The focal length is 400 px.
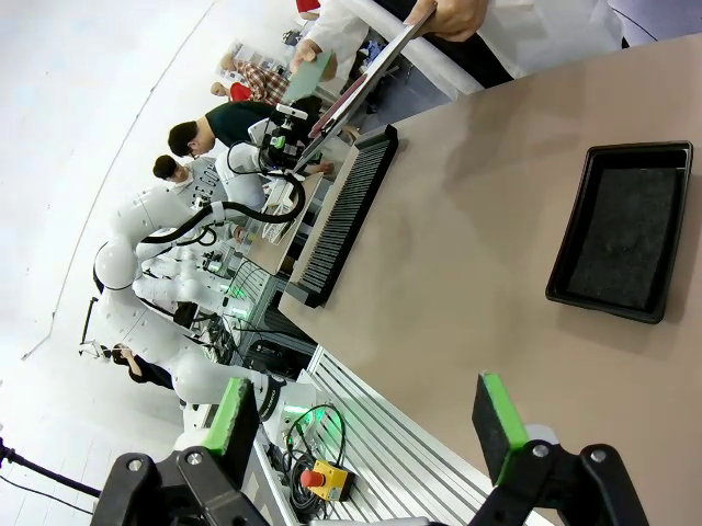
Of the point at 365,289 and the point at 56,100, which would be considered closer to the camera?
the point at 365,289

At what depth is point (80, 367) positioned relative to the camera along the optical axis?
4.13 m

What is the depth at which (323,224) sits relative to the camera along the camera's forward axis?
115.0cm

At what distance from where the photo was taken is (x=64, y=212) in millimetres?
4153

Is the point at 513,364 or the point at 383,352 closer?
the point at 513,364

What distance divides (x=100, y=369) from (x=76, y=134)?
10.152ft

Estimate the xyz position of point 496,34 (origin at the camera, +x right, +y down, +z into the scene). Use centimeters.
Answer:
(26.3, -43.3, 59.9)

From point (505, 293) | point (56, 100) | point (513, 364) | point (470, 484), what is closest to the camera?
point (513, 364)

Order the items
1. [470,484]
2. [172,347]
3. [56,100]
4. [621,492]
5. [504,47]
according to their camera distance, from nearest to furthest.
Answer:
[621,492] → [470,484] → [504,47] → [172,347] → [56,100]

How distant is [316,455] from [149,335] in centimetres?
51.0

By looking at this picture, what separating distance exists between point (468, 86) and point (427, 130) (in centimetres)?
13.9

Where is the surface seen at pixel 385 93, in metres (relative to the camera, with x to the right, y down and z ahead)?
(0.362, -1.936, 4.004)

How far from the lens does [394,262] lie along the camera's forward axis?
2.391 feet

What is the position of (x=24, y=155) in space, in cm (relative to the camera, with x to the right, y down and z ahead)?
(-426.1, -151.7, 371.8)

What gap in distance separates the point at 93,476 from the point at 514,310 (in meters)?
3.77

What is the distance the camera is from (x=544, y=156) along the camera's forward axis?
491mm

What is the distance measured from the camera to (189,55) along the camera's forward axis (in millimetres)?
4444

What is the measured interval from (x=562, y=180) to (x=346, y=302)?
506 mm

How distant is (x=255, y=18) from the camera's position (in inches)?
184.55

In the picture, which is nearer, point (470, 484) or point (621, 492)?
point (621, 492)

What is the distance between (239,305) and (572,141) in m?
1.95

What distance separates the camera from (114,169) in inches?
171.84

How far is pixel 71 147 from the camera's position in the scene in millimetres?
4030
